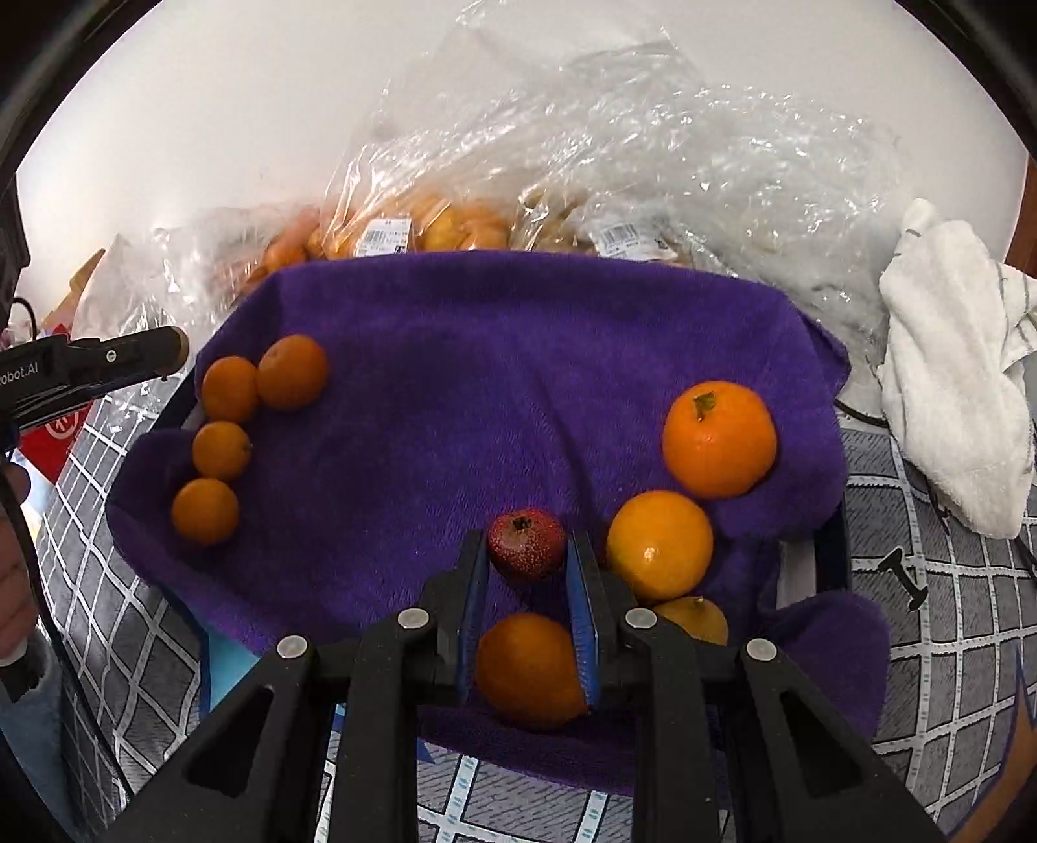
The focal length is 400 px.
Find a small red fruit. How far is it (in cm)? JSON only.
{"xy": [527, 539], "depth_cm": 11.1}
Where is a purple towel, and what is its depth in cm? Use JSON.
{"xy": [494, 382], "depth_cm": 18.4}
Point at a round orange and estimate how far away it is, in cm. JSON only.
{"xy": [660, 537], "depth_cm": 10.7}
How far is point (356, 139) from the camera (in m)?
0.250
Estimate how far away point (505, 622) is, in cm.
10.2
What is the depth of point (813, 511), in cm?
10.8
